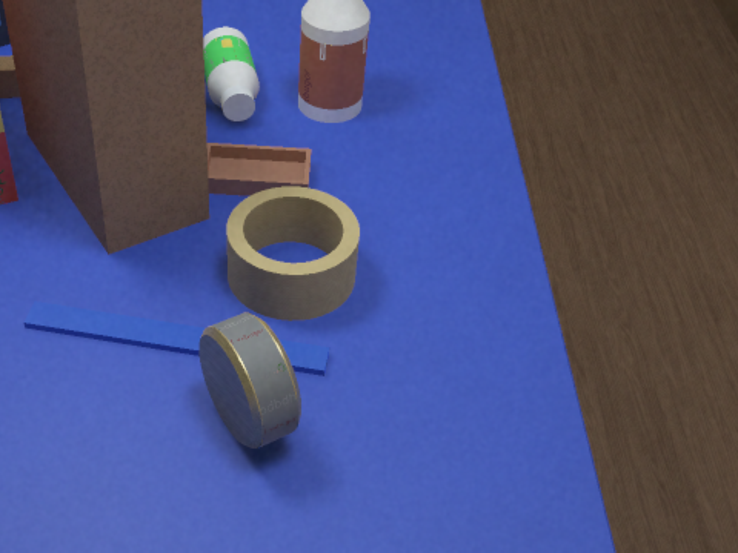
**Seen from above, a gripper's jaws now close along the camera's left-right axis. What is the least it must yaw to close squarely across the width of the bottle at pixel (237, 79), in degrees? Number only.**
18

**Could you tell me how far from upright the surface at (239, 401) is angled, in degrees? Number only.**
0

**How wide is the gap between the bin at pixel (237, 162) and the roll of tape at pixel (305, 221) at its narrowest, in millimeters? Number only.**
42

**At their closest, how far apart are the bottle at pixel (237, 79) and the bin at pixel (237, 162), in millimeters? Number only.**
42

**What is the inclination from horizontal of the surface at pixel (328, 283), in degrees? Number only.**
90

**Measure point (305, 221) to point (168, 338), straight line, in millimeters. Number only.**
152

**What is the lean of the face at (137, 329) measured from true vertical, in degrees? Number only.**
90

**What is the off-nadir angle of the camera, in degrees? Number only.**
46

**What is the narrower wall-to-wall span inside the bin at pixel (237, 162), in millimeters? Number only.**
41

